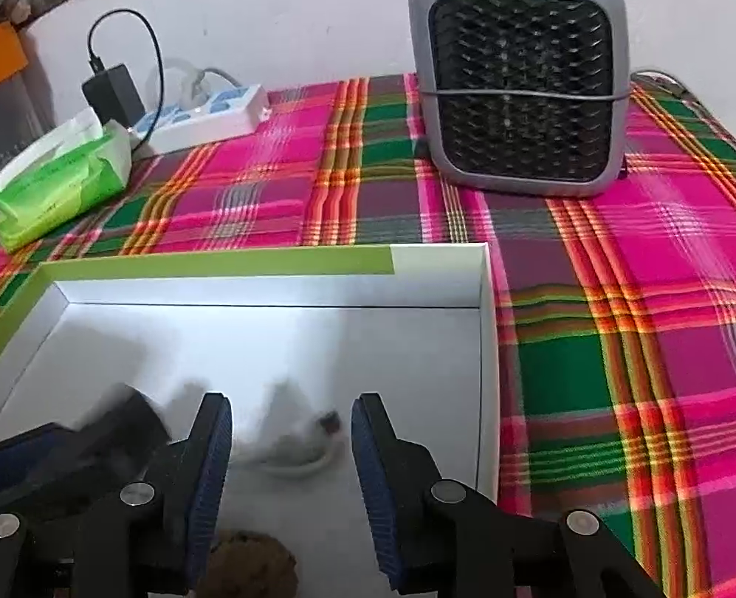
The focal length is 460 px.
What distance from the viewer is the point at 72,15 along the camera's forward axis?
0.412 metres

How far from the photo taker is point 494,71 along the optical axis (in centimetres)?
20.3

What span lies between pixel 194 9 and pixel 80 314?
39.4 cm

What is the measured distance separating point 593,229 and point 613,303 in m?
0.055

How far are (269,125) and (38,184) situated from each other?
21.6cm

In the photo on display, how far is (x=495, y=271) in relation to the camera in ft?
0.692

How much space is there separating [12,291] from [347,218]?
254 millimetres

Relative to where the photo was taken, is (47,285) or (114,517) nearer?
(114,517)

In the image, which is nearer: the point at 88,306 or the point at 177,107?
the point at 88,306

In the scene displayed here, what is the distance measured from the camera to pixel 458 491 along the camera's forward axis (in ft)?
0.270

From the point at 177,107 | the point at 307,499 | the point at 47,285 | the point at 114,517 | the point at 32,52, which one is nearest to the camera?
the point at 114,517

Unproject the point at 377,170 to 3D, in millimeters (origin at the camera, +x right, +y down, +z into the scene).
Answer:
(8, -84, 293)

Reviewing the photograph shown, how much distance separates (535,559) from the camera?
0.222ft

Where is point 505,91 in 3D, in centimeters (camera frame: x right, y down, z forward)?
(7.2, -10.2, 20.5)

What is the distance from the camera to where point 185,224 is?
280 mm

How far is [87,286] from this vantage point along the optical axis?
0.724 feet

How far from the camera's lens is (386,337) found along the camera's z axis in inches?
7.42

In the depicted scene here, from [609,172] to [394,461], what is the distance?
204mm

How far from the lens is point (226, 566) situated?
0.105m

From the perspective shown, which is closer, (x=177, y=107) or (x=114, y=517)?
(x=114, y=517)

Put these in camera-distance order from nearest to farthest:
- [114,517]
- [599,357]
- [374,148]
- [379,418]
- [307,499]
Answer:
1. [114,517]
2. [379,418]
3. [307,499]
4. [599,357]
5. [374,148]

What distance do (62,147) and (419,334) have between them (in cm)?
33.5

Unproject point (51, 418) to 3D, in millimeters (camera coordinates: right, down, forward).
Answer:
(-151, 60, 175)
